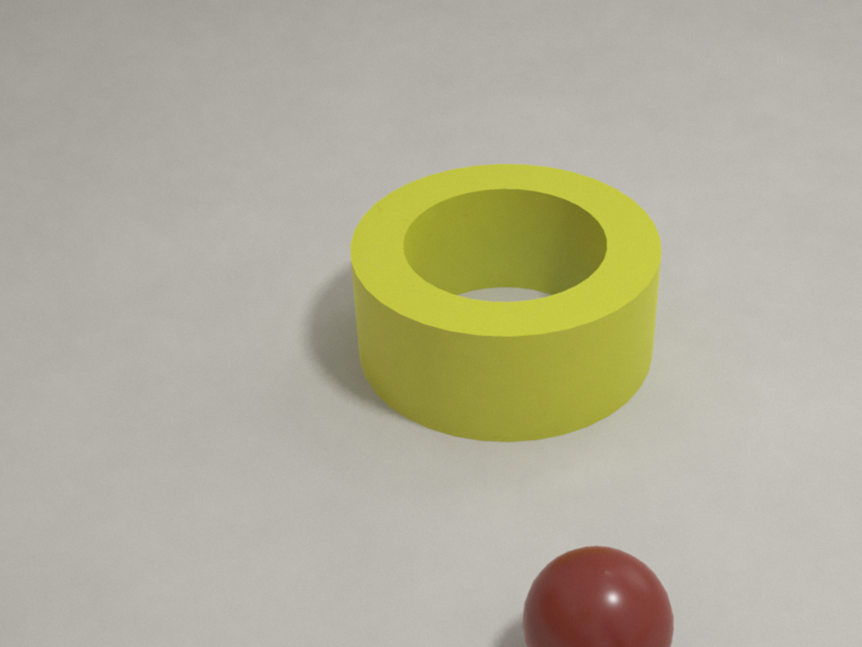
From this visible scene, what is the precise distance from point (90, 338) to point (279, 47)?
275 millimetres

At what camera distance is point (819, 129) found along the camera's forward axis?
62.9cm

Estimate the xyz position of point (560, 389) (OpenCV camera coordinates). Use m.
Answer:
(0.045, 0.023, 0.444)

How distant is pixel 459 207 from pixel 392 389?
3.30 inches

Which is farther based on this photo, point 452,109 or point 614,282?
point 452,109

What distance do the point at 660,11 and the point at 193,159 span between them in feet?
0.983

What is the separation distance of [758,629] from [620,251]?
14.6cm

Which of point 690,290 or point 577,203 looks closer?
point 577,203

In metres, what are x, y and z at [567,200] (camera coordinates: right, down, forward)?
(0.053, -0.048, 0.494)

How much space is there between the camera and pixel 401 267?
461 mm

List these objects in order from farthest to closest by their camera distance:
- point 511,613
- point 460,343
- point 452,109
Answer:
point 452,109 > point 460,343 > point 511,613

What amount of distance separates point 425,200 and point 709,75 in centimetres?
25.2

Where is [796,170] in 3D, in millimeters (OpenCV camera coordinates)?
(173, -72, 598)

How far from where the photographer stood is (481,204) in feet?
1.659

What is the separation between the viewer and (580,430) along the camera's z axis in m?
0.459

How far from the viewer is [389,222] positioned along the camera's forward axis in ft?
1.593

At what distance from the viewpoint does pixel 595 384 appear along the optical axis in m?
0.450

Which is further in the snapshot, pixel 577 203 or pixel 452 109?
pixel 452 109

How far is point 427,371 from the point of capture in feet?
1.462

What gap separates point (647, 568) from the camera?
358mm

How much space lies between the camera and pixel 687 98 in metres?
0.660

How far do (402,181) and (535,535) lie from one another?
23.5 cm

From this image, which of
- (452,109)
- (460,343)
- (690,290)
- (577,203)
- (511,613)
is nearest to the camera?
(511,613)
